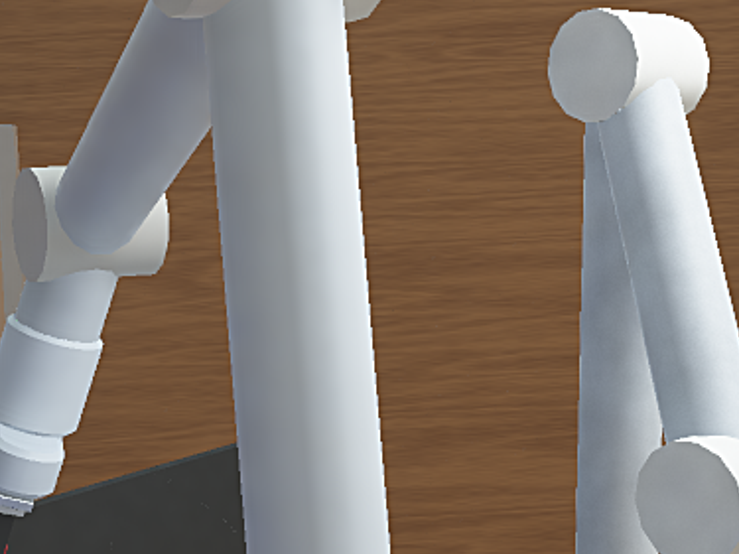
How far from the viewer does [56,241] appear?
91.6 centimetres

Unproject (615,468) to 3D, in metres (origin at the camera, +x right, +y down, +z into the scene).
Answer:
(0.123, 0.096, 0.768)

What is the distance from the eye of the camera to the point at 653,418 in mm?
770

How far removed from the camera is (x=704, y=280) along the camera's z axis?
697 mm

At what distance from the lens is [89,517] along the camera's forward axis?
5.004ft

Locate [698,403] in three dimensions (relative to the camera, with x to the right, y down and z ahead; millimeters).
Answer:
(145, 55, 673)

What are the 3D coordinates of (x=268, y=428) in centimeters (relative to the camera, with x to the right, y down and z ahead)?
(-3.6, 5.5, 55.8)

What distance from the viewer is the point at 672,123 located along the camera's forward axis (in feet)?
2.409

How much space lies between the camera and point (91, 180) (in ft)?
2.709

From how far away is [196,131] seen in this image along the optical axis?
732mm

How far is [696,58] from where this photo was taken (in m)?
0.763

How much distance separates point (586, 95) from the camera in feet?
2.467
